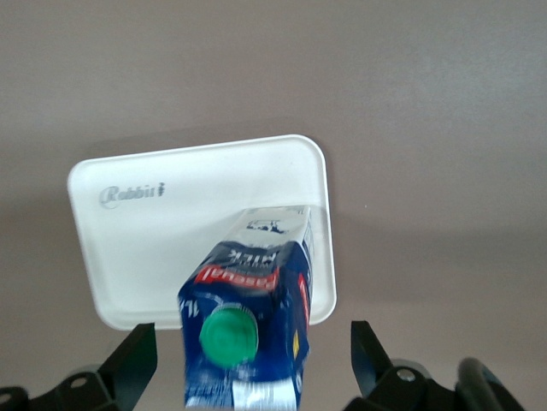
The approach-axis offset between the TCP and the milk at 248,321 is 1.7 centimeters.
